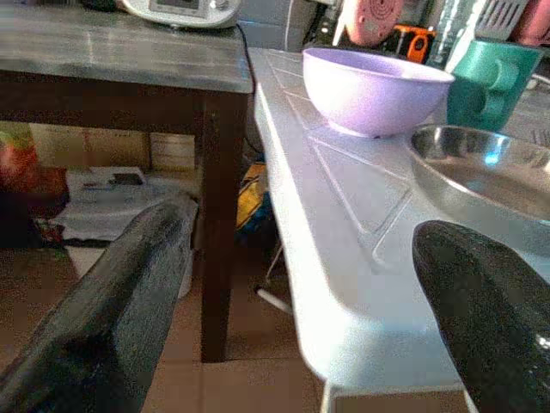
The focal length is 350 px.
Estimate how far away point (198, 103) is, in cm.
49.1
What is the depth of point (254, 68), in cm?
55.6
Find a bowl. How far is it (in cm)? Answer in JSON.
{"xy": [369, 95], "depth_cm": 28.6}
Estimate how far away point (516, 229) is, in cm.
19.1
